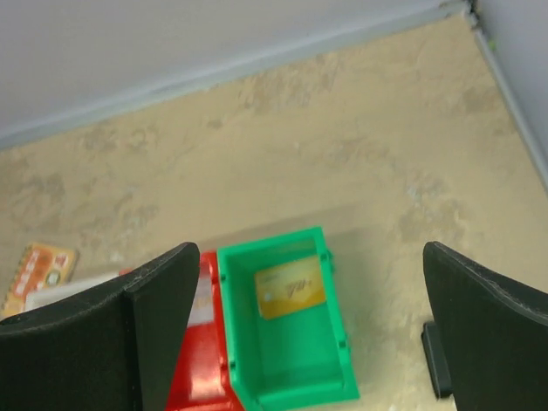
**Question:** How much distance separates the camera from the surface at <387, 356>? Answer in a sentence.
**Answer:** Seen from the camera, the surface at <387, 356> lies at a depth of 41.5 cm.

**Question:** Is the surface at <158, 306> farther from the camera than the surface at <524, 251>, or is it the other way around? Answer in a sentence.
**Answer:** Of the surface at <158, 306> and the surface at <524, 251>, the camera is farther from the surface at <524, 251>.

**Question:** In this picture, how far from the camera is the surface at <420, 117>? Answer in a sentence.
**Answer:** The camera is separated from the surface at <420, 117> by 50.1 cm.

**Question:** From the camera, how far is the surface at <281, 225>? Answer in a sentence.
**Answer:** The surface at <281, 225> appears at a camera distance of 50.3 cm.

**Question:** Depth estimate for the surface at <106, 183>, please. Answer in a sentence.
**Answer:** The surface at <106, 183> is at a depth of 60.3 cm.

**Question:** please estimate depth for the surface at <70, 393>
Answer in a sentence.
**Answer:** In this image, the depth of the surface at <70, 393> is roughly 7.6 cm.

